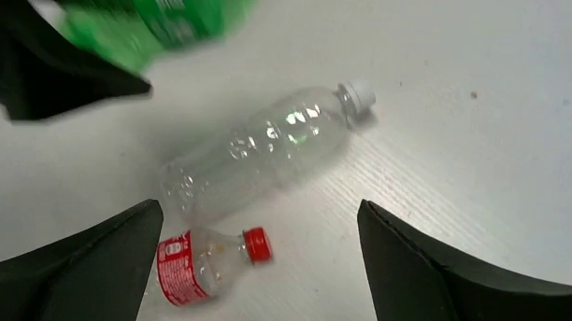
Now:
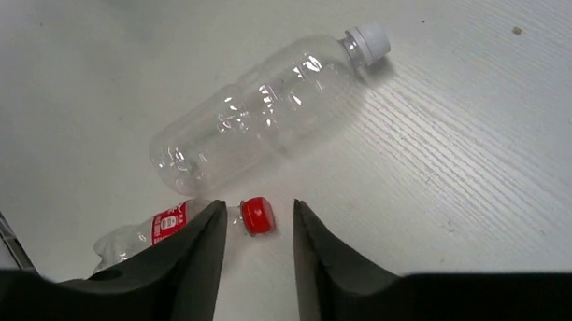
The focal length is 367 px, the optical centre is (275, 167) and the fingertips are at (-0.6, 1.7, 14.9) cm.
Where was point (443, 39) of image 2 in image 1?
[417, 98]
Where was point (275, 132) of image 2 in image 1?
[274, 168]
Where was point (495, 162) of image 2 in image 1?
[464, 199]
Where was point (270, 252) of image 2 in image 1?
[267, 281]
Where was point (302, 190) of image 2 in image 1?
[296, 222]
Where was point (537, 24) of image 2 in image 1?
[490, 90]
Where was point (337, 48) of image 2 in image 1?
[332, 99]
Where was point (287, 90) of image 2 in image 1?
[288, 131]
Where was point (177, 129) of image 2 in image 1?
[189, 157]
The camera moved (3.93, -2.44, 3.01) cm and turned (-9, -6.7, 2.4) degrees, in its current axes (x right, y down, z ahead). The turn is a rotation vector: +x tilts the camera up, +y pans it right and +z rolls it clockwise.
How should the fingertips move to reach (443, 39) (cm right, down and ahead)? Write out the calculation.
In image 1: (417, 98)
Lens distortion: small
Without the rotation = (417, 98) rotated by (9, 6.7, -2.4) degrees = (472, 23)
Shift in x = 472 - 443 = 29 px
Pixels from centre = 472 - 275 = 197 px
Depth = (focal length · move right - pixels from centre · move ahead) / shift = (367 · 3.93 - 197 · 3.01) / 29 = (1442.31 - 592.97) / 29 = 849.34 / 29 = 29.3 cm
Right of the camera ≈ 13.5 cm
Down from the camera ≈ -10.3 cm
From the fingertips = (right, down, depth) - fingertips = (13.5, -10.3, 29.3) - (-0.6, 1.7, 14.9) = (14.1, -12.0, 14.4) cm
Is that point where the fingertips would close? no
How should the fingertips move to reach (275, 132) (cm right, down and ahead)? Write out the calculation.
In image 1: (274, 168)
Lens distortion: small
Without the rotation = (274, 168) rotated by (9, 6.7, -2.4) degrees = (316, 109)
Shift in x = 316 - 275 = 41 px
Pixels from centre = 316 - 275 = 41 px
Depth = (focal length · move right - pixels from centre · move ahead) / shift = (367 · 3.93 - 41 · 3.01) / 41 = (1442.31 - 123.41) / 41 = 1318.9 / 41 = 32.2 cm
Right of the camera = (x - centre x) · depth / focal length = (275 - 275) · 32.2 / 367 = 0.0 cm
Down from the camera = (y - centre y) · depth / focal length = (132 - 167) · 32.2 / 367 = -3.1 cm
From the fingertips = (right, down, depth) - fingertips = (0.0, -3.1, 32.2) - (-0.6, 1.7, 14.9) = (0.6, -4.8, 17.3) cm
Is that point where the fingertips would close? no
